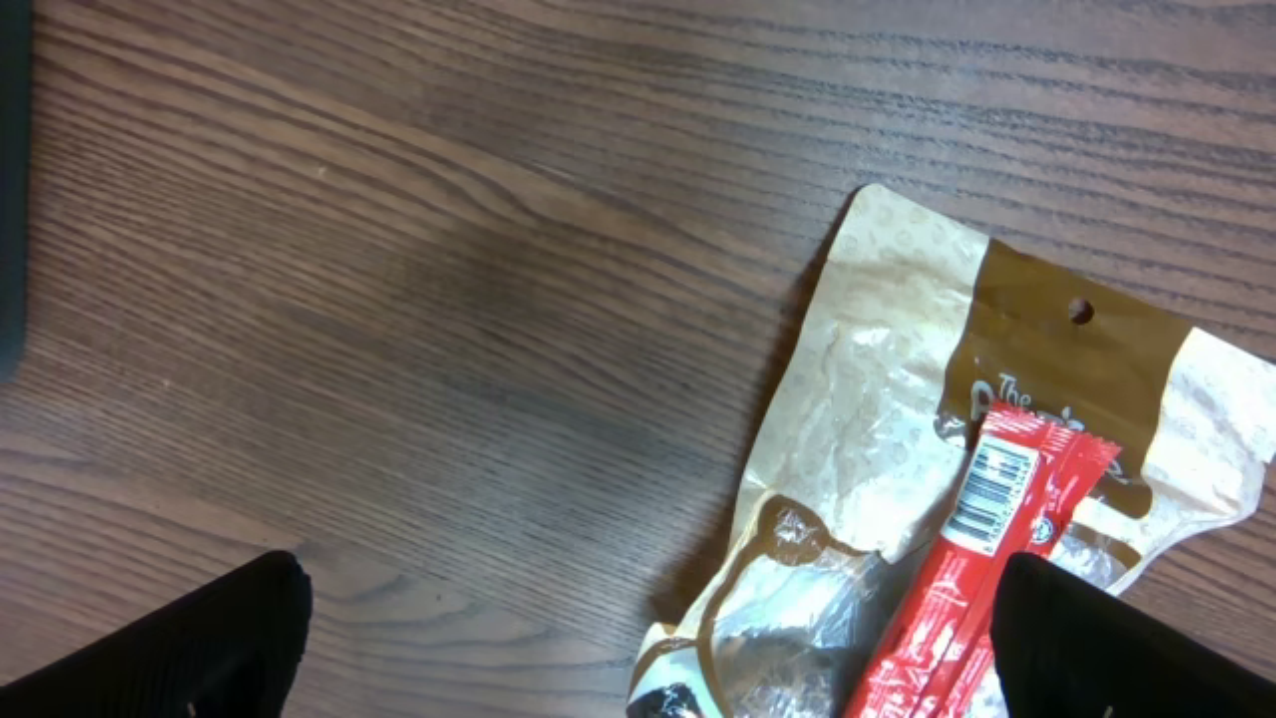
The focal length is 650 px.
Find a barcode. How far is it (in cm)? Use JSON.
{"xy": [999, 475], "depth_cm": 17.8}
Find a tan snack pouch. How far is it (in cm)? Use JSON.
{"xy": [954, 326], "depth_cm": 19.4}
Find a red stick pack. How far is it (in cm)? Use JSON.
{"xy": [1039, 461], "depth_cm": 17.6}
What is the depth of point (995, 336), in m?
0.197
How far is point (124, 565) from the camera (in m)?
0.261
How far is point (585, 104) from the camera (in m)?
0.198
